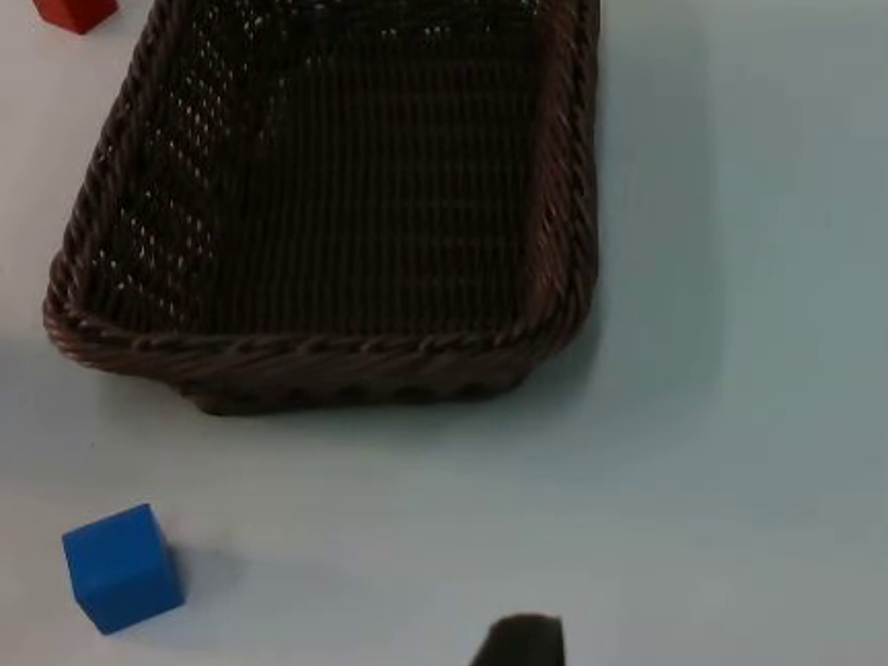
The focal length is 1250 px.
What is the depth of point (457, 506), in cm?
45.9
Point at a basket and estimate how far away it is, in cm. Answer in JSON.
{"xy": [336, 208], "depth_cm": 55.4}
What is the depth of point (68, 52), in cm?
64.4
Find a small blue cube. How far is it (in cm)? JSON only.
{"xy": [120, 564], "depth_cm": 41.7}
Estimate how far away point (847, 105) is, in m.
0.60
